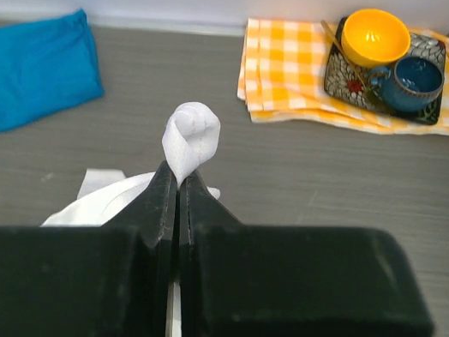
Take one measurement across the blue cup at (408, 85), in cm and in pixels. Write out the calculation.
True size ≈ 8.9 cm
Opposite edges: (399, 60), (417, 111)
Size in pixels = sqrt((417 - 399)^2 + (111 - 60)^2) = 54 px
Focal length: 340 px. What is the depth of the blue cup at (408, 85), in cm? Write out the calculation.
Distance from the camera = focal length * true size / size in pixels = 340 * 8.9 / 54 = 56.0 cm
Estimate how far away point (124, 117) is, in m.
0.597
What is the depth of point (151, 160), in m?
0.561
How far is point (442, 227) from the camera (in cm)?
49.9
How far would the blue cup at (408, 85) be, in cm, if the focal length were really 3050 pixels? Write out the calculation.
Distance from the camera = focal length * true size / size in pixels = 3050 * 8.9 / 54 = 502.7 cm
